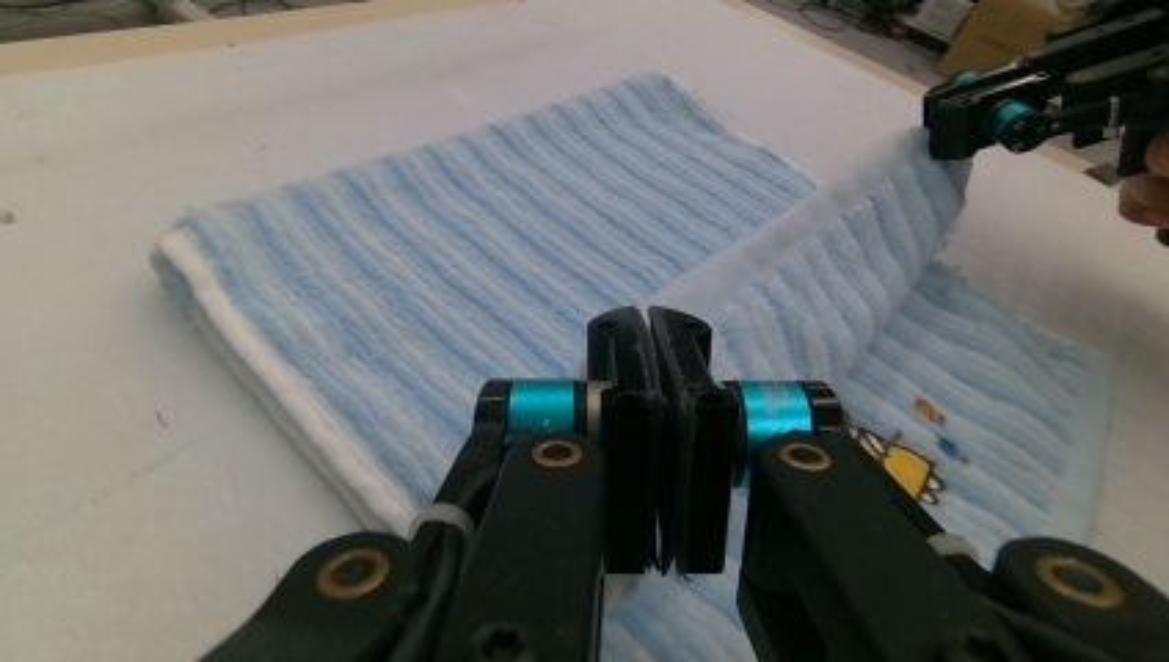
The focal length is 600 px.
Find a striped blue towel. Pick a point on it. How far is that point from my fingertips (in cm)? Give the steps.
Where the fingertips would meet: pixel (635, 370), depth ≈ 11.4 cm
Striped blue towel: pixel (403, 279), depth ≈ 20.8 cm
Forward = object depth - fingertip depth = 20.8 - 11.4 = 9.4 cm
Right of the fingertips ≈ -7.3 cm
Down from the fingertips ≈ -2.5 cm
Distance = sqrt(forward^2 + right^2 + down^2) = sqrt(9.4^2 + (-7.3)^2 + (-2.5)^2) = 12.2 cm
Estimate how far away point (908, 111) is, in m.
0.429
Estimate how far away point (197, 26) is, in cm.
30.6
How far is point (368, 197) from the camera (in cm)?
23.6
